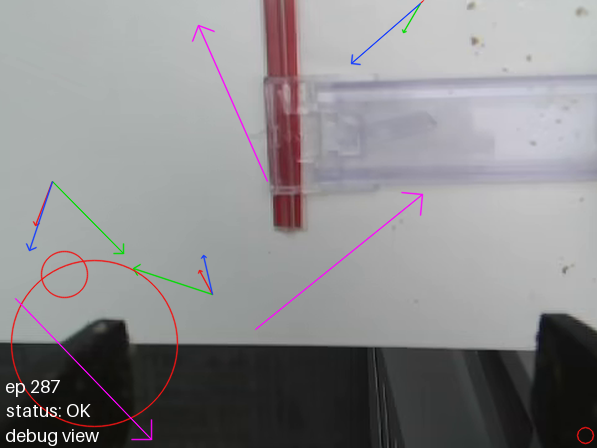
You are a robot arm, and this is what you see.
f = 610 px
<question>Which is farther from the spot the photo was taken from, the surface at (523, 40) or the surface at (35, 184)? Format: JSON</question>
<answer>{"value": "surface at (35, 184)"}</answer>
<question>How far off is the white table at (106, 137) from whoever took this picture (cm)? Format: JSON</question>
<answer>{"value_cm": 21.5}</answer>
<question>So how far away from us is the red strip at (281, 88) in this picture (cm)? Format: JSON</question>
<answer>{"value_cm": 20.3}</answer>
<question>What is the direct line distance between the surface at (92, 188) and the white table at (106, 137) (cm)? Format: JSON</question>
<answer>{"value_cm": 2.0}</answer>
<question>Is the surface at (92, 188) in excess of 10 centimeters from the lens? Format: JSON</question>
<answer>{"value": true}</answer>
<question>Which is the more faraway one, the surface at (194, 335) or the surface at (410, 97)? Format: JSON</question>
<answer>{"value": "surface at (194, 335)"}</answer>
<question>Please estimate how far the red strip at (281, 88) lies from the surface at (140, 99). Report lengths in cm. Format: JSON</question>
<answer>{"value_cm": 4.8}</answer>
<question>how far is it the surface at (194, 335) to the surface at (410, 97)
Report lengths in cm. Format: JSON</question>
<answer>{"value_cm": 12.0}</answer>
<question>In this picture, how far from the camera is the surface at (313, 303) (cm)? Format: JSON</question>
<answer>{"value_cm": 22.7}</answer>
